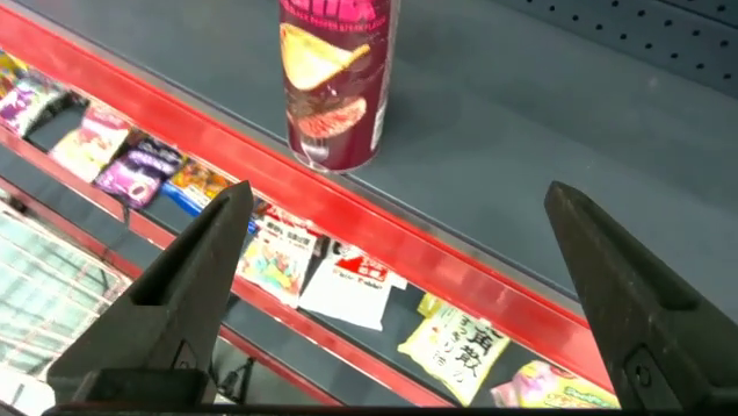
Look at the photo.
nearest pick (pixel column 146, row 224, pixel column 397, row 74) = pixel column 397, row 74
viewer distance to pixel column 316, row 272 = 64 cm
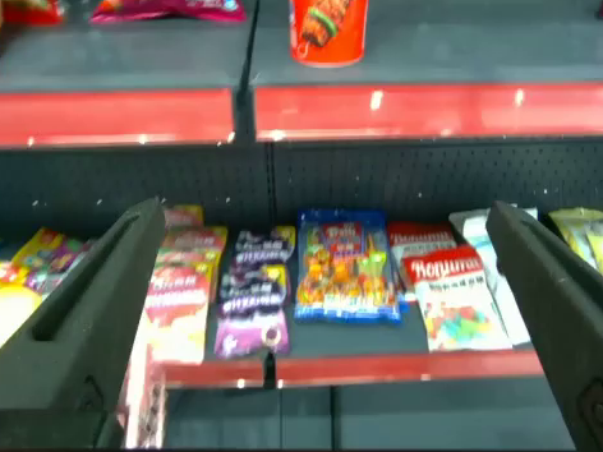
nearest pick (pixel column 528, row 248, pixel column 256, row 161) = pixel column 528, row 248
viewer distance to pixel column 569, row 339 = 9 cm
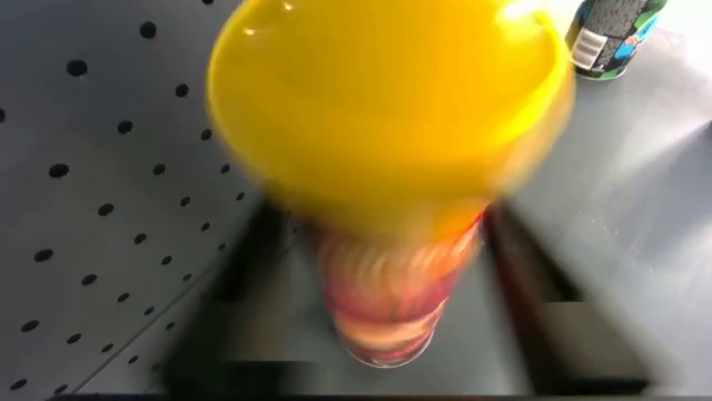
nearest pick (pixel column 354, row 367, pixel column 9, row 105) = pixel column 9, row 105
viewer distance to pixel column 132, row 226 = 18 cm
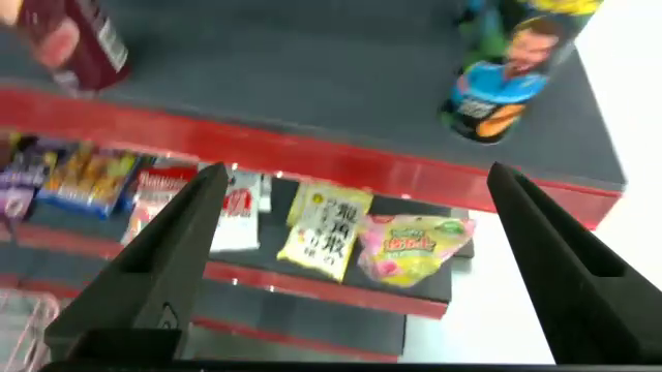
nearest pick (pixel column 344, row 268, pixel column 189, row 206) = pixel column 189, row 206
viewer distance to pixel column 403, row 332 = 98 cm
